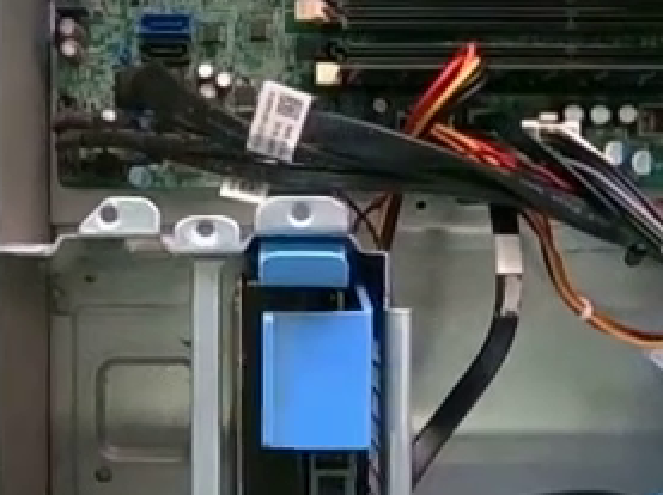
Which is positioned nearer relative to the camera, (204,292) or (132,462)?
(204,292)

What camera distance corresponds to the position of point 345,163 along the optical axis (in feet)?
0.828

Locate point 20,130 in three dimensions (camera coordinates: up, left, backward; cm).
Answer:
(3.4, 9.0, -26.8)

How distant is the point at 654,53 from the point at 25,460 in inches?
9.39

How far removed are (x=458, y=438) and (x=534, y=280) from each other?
0.062 meters

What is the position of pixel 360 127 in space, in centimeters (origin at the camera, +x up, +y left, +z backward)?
(3.1, -0.7, -24.7)

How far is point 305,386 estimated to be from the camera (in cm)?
17.9

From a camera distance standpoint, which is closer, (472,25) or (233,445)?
(233,445)

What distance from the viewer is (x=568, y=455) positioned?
34.5 cm

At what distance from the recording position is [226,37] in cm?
31.7

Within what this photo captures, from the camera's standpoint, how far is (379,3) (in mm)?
312

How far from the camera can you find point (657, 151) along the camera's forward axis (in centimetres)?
32.9

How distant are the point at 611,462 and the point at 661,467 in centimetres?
1.8

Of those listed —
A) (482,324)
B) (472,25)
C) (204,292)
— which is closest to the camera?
(204,292)

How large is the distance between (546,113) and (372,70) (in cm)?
5.7

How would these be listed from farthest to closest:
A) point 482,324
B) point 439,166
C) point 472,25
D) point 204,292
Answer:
point 482,324, point 472,25, point 439,166, point 204,292

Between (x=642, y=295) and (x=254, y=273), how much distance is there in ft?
0.668

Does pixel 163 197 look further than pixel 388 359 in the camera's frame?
Yes

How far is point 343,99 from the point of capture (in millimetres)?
320

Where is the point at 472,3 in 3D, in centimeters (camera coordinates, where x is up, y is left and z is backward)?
(8.0, -4.6, -31.6)

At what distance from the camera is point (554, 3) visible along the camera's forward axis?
320 mm

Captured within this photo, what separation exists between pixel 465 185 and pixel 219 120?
68 millimetres

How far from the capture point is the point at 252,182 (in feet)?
0.871
